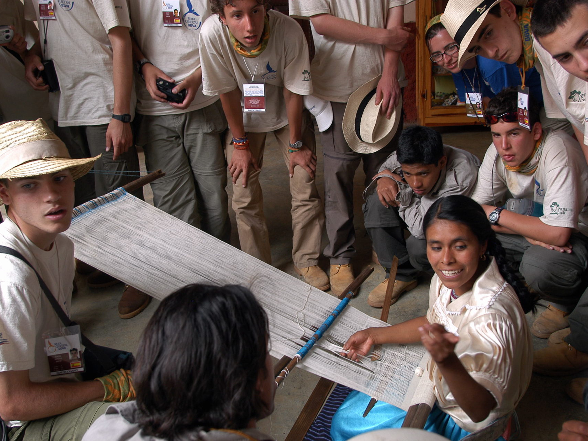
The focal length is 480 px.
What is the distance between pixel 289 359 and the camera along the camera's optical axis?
1.47 metres

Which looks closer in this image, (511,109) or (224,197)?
(511,109)

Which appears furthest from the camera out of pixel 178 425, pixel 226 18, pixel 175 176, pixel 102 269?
pixel 175 176

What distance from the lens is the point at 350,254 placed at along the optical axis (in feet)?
9.31

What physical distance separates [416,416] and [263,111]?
5.86 ft

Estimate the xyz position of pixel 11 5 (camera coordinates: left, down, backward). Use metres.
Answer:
(1.52, -1.16, -2.63)

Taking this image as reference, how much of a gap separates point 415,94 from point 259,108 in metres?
3.52

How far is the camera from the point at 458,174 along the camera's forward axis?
2296mm

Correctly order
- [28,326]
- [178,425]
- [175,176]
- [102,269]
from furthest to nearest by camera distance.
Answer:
[175,176] → [102,269] → [28,326] → [178,425]

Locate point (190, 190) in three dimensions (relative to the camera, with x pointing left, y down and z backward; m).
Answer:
(0.60, -0.18, -2.79)

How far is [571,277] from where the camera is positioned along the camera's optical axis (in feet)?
6.49

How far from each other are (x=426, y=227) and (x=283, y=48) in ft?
4.48

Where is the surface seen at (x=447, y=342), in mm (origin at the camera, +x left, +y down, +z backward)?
(-332, 263, -1023)

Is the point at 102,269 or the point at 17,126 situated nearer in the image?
the point at 17,126

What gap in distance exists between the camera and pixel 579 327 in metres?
1.94

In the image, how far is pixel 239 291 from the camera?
962mm

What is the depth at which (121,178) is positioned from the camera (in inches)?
107

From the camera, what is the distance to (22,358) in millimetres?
1243

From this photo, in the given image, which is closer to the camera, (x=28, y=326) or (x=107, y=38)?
(x=28, y=326)

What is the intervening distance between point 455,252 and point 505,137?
83 centimetres

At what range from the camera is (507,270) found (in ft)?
4.76

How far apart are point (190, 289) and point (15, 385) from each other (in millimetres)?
657

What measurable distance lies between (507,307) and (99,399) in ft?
3.94
